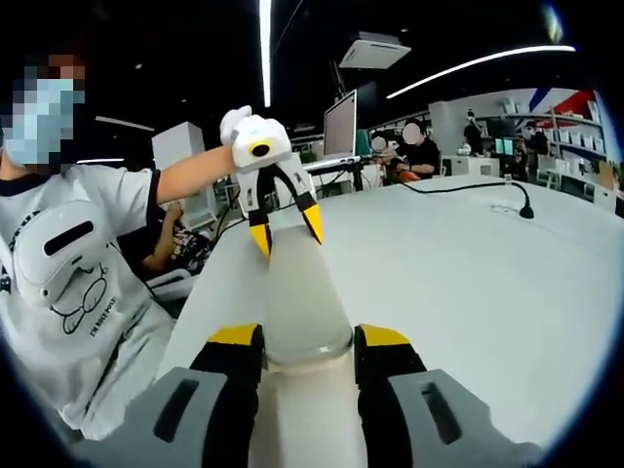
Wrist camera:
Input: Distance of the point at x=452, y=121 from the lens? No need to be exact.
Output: approximately 3522 millimeters
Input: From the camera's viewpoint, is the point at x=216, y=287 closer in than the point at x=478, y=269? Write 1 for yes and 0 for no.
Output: 0
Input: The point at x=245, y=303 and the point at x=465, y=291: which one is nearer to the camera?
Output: the point at x=465, y=291
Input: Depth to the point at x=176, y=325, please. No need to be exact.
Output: approximately 171 millimeters
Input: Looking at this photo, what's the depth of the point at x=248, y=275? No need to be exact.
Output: approximately 262 millimeters
